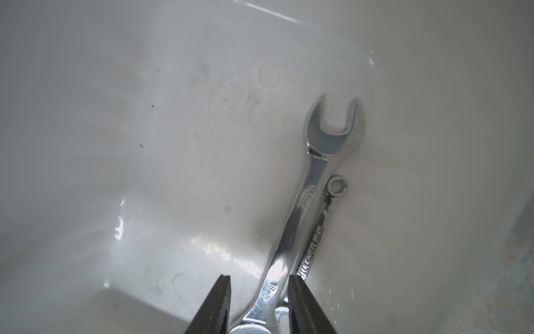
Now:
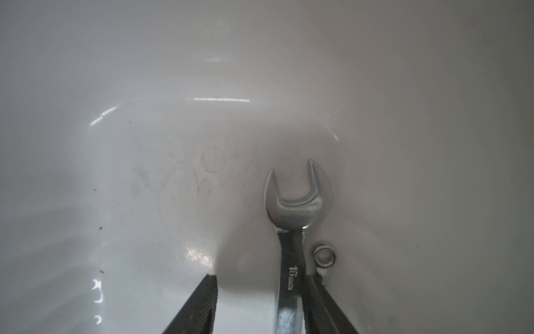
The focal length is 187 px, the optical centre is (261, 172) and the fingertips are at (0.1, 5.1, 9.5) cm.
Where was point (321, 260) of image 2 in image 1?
[333, 189]
